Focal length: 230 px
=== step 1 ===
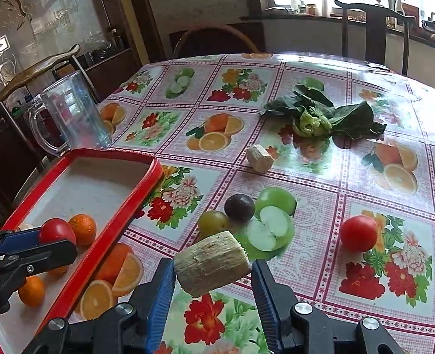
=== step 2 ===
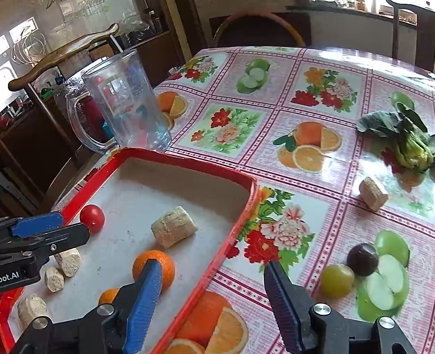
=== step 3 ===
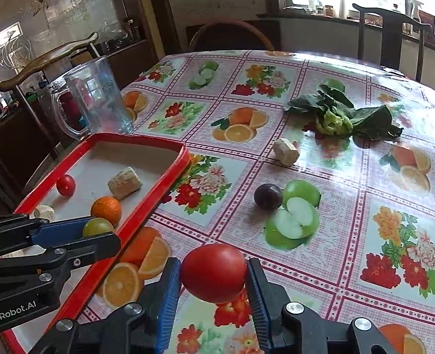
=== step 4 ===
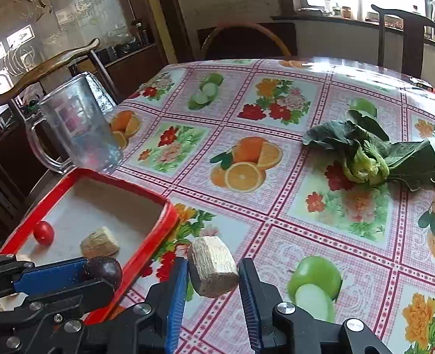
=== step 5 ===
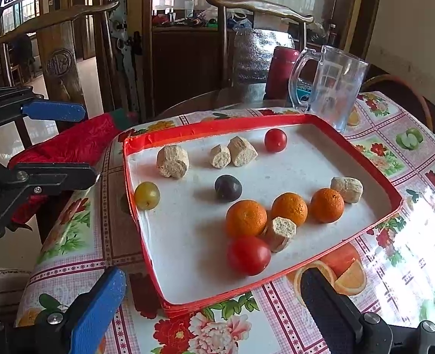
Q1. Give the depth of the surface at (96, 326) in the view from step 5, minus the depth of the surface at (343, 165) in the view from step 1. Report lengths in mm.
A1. -176 mm

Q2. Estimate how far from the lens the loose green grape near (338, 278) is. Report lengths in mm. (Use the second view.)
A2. 138 mm

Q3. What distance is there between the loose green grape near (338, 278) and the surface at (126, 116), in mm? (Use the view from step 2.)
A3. 295 mm

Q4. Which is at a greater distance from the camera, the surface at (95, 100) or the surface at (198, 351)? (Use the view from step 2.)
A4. the surface at (95, 100)

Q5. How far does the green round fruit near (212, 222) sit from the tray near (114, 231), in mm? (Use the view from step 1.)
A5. 99 mm

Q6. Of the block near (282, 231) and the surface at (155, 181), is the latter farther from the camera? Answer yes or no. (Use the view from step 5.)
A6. yes

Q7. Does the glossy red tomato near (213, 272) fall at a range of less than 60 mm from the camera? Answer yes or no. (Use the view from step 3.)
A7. no

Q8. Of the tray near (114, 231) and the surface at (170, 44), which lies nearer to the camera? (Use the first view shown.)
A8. the tray near (114, 231)

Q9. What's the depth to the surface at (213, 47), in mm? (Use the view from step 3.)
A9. 1651 mm

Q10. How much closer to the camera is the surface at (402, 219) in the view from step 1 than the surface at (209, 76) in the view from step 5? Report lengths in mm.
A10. 1022 mm

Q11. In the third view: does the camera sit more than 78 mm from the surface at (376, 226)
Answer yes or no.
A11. yes

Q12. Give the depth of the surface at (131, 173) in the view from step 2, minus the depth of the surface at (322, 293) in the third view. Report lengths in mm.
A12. 144 mm

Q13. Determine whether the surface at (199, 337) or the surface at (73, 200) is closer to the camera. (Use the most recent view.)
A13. the surface at (199, 337)

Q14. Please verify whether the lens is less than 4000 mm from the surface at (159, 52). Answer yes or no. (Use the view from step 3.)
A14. yes

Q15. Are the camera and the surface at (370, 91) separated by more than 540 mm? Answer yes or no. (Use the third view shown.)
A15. no

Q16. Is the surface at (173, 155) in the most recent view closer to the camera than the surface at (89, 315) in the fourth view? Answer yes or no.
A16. no

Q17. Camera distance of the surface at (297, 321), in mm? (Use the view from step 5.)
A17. 151 mm

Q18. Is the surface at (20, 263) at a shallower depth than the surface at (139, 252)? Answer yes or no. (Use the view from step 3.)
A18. yes

